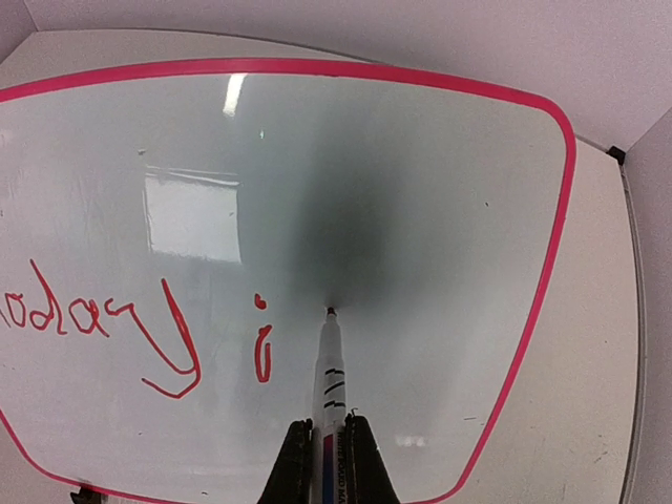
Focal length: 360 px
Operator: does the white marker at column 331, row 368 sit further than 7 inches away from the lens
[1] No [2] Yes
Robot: [1]
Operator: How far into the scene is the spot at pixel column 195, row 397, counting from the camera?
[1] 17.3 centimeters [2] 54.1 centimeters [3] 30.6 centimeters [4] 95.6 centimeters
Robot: [1]
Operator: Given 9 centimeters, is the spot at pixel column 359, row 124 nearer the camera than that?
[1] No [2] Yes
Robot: [1]
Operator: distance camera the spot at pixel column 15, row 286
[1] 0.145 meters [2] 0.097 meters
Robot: [1]
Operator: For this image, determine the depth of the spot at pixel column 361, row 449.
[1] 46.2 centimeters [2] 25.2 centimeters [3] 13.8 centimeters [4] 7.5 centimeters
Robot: [4]
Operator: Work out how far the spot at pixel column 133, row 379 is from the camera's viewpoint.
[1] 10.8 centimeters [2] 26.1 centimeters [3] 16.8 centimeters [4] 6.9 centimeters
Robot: [3]
